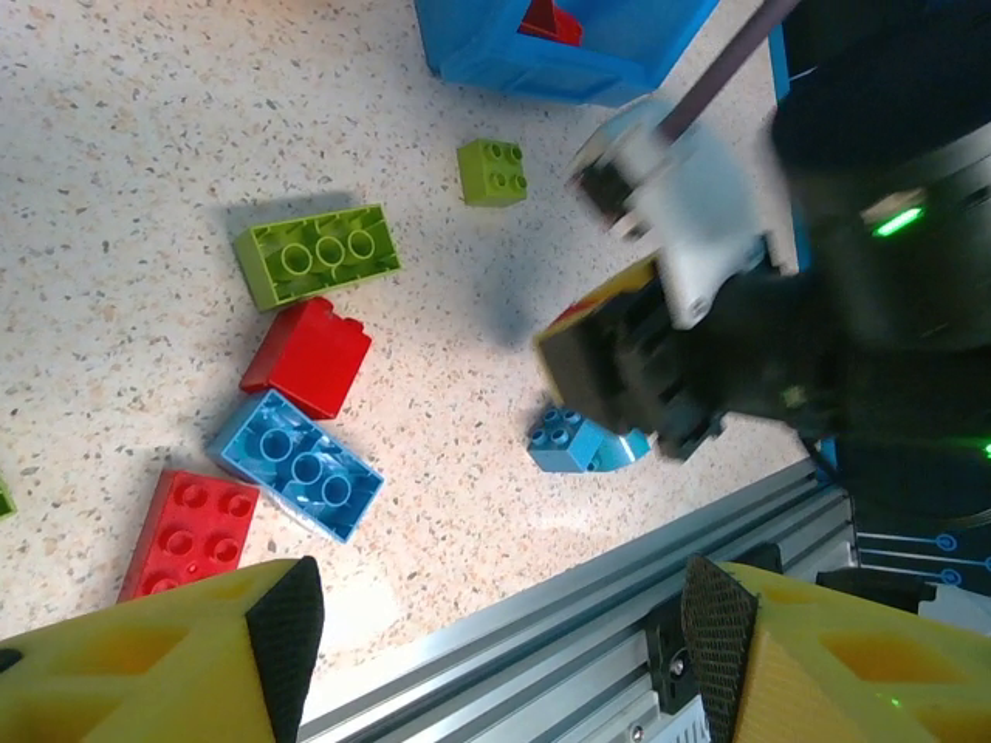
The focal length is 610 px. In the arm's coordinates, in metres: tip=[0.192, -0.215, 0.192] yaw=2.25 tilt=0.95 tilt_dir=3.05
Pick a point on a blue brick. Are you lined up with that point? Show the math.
Blue brick: pixel (270, 445)
Spot straight below the gripper: (183, 518)
Error right in the picture ≈ 0.031 m
Error up in the picture ≈ 0.027 m
Picture right, in the arm's axes = (cos(yaw), sin(yaw)) = (cos(2.25), sin(2.25)) = (-0.628, 0.778)
Picture up, in the arm's axes = (-sin(yaw), cos(yaw)) = (-0.778, -0.628)
Move = error right · picture right + error up · picture up = 0.031 · (-0.628, 0.778) + 0.027 · (-0.778, -0.628) = (-0.040, 0.007) m
Target = tip + move = (0.192, -0.215) + (-0.040, 0.007) = (0.152, -0.208) m
Distance to move = √((-0.040)² + 0.007²) = 0.041 m
Lined up (within 0.02 m)? 0.041 ≥ 0.02, so no
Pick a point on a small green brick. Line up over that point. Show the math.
Small green brick: pixel (493, 181)
Spot straight below the gripper: (183, 518)
Error right in the picture ≈ 0.140 m
Error up in the picture ≈ 0.170 m
Picture right, in the arm's axes = (cos(yaw), sin(yaw)) = (cos(2.25), sin(2.25)) = (-0.628, 0.778)
Picture up, in the arm's axes = (-sin(yaw), cos(yaw)) = (-0.778, -0.628)
Move = error right · picture right + error up · picture up = 0.140 · (-0.628, 0.778) + 0.170 · (-0.778, -0.628) = (-0.220, 0.002) m
Target = tip + move = (0.192, -0.215) + (-0.220, 0.002) = (-0.028, -0.213) m
Distance to move = √((-0.220)² + 0.002²) = 0.220 m
Lined up before moving (within 0.02 m)? 0.220 ≥ 0.02, so no
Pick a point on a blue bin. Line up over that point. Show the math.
Blue bin: pixel (635, 39)
Spot straight below the gripper: (183, 518)
Error right in the picture ≈ 0.223 m
Error up in the picture ≈ 0.278 m
Picture right, in the arm's axes = (cos(yaw), sin(yaw)) = (cos(2.25), sin(2.25)) = (-0.628, 0.778)
Picture up, in the arm's axes = (-sin(yaw), cos(yaw)) = (-0.778, -0.628)
Move = error right · picture right + error up · picture up = 0.223 · (-0.628, 0.778) + 0.278 · (-0.778, -0.628) = (-0.356, -0.001) m
Target = tip + move = (0.192, -0.215) + (-0.356, -0.001) = (-0.164, -0.216) m
Distance to move = √((-0.356)² + (-0.001)²) = 0.356 m
Lined up before moving (within 0.02 m)? 0.356 ≥ 0.02, so no
